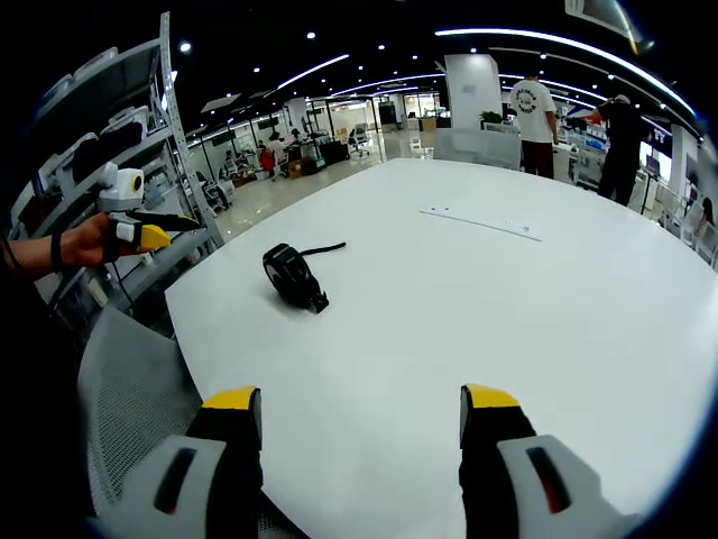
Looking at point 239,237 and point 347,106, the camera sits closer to point 239,237.
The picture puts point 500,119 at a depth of 248.2 cm.
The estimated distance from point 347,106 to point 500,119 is 411.7 cm.
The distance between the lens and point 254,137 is 505.4 cm.
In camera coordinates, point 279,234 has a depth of 59.0 cm.
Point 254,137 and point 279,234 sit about 634.1 cm from each other.
